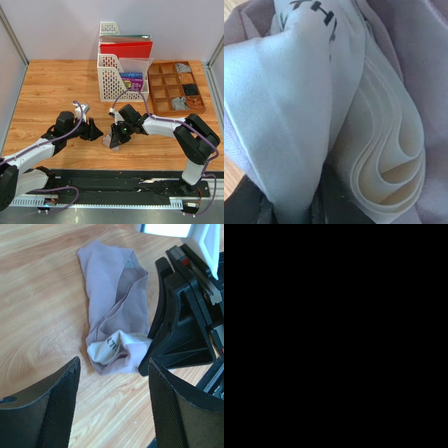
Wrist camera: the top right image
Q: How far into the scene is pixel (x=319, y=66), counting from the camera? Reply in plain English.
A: Pixel (x=319, y=66) has a depth from the camera of 10 centimetres.
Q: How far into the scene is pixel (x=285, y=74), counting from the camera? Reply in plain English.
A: Pixel (x=285, y=74) has a depth from the camera of 10 centimetres.
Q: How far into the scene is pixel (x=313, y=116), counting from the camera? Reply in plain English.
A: Pixel (x=313, y=116) has a depth from the camera of 10 centimetres.
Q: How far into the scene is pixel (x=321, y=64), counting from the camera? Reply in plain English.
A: Pixel (x=321, y=64) has a depth from the camera of 10 centimetres.
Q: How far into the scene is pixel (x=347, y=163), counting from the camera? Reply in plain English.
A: Pixel (x=347, y=163) has a depth from the camera of 12 centimetres.
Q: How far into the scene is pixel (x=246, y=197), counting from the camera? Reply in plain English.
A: Pixel (x=246, y=197) has a depth from the camera of 11 centimetres.
